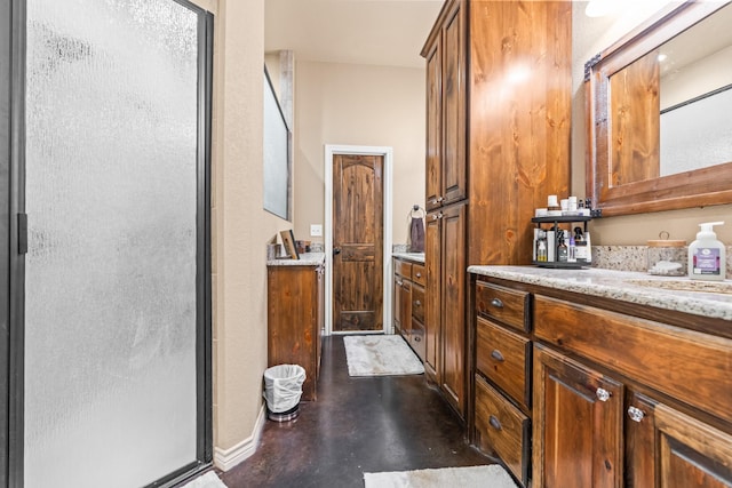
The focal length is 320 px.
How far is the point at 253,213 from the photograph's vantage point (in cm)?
166

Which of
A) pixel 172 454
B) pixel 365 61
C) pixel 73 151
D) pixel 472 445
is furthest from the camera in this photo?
pixel 365 61

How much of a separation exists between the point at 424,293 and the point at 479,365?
960 millimetres

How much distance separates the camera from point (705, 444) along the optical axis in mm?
653

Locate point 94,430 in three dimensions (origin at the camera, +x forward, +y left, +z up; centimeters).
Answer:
(114, 96, -66)

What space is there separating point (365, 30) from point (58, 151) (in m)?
2.95

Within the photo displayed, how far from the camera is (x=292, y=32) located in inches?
127

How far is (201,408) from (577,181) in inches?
86.0

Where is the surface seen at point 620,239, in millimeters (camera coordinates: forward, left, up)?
(1508, -1186, 21)

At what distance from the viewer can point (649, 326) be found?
0.78 metres

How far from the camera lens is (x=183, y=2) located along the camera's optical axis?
1.40 m

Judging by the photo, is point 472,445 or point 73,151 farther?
point 472,445

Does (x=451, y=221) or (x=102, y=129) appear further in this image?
(x=451, y=221)

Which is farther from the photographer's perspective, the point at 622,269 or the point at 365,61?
the point at 365,61

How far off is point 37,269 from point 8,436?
484 mm

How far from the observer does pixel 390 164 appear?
3826 millimetres

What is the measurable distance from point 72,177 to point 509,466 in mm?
1953

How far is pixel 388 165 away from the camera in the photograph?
3824 mm

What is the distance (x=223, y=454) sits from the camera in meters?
1.49

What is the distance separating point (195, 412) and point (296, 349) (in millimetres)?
715

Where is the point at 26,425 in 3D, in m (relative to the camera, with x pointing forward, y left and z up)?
(0.97, 1.02, -0.55)

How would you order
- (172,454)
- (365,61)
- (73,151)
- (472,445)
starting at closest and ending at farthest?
(73,151), (172,454), (472,445), (365,61)

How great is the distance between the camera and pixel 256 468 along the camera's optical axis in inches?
59.1
